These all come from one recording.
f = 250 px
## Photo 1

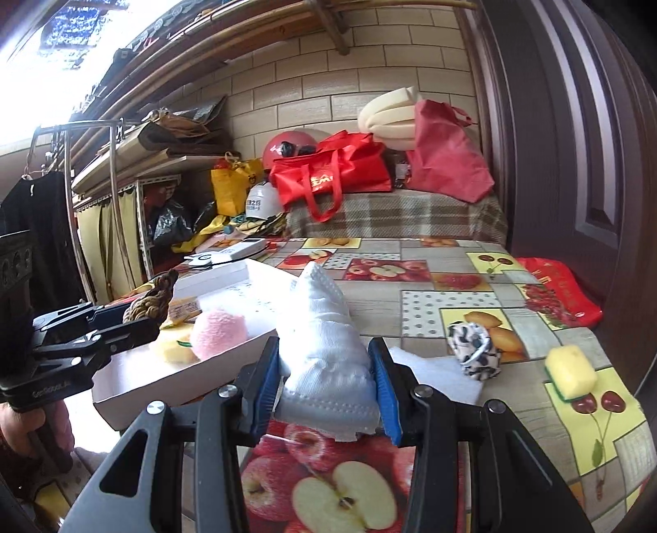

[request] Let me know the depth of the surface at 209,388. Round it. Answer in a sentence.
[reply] From the lens, the surface at 209,388 is about 21 centimetres away.
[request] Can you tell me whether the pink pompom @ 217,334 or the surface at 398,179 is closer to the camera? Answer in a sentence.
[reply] Of the two, the pink pompom @ 217,334 and the surface at 398,179, the one nearest the camera is the pink pompom @ 217,334.
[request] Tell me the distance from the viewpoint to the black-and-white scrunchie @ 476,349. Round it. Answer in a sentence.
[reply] The camera sees the black-and-white scrunchie @ 476,349 at a depth of 18 centimetres.
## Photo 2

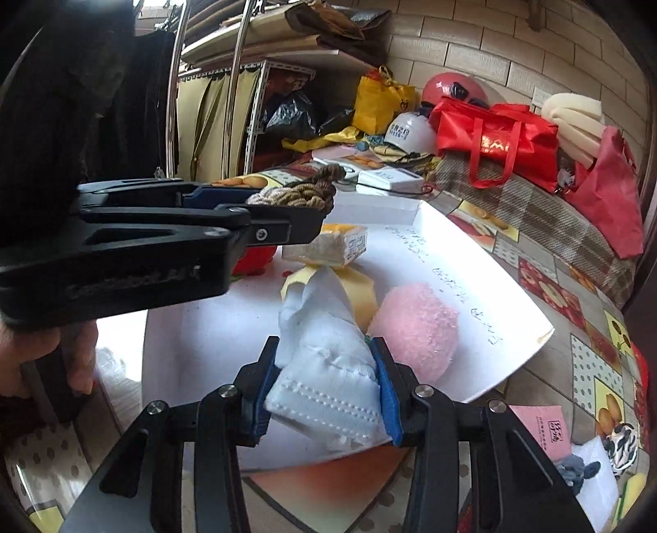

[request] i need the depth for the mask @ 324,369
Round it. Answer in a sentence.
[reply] The picture puts the mask @ 324,369 at a depth of 9 centimetres.
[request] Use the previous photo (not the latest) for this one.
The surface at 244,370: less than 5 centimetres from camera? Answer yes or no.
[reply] no
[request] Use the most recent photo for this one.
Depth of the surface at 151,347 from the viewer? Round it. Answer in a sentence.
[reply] The range from the camera to the surface at 151,347 is 11 centimetres.
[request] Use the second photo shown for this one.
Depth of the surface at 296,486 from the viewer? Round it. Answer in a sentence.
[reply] In camera coordinates, the surface at 296,486 has a depth of 10 centimetres.
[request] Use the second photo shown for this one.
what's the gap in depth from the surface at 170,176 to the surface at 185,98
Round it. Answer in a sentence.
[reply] Taking the surface at 170,176 as the reference, the surface at 185,98 is farther away by 44 centimetres.
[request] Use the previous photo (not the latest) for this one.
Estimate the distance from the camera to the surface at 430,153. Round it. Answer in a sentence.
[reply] The surface at 430,153 sits 66 centimetres from the camera.
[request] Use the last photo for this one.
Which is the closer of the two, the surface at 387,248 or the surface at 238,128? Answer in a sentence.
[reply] In the comparison between the surface at 387,248 and the surface at 238,128, the closer to the camera is the surface at 387,248.
